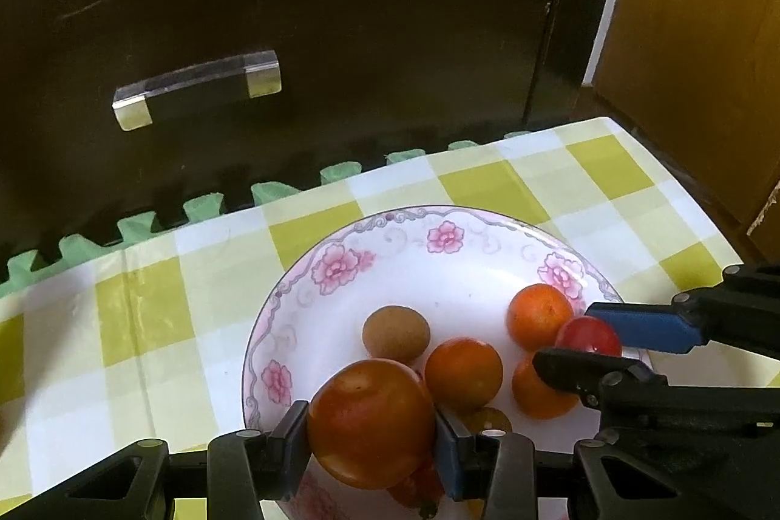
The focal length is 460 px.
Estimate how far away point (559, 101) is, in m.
0.30
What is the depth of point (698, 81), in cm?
54.0
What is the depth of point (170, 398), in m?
0.20
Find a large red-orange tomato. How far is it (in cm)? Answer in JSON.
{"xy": [371, 424], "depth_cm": 12.6}
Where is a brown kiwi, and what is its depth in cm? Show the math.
Location: (397, 333)
Edge pixels: (363, 326), (430, 341)
Apparent span = √((430 − 363)² + (341 − 326)²) = 69 px
Real span ≈ 3.0 cm
Depth = focal length × real span ÷ apparent span = 460 × 3.0 ÷ 69 = 20.0 cm
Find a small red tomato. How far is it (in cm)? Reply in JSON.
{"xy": [588, 337], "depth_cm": 16.5}
